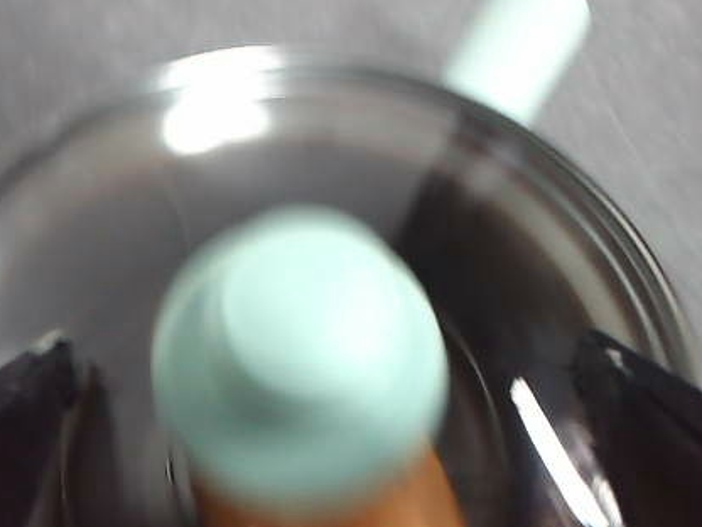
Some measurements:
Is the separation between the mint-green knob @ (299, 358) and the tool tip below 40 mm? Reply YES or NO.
YES.
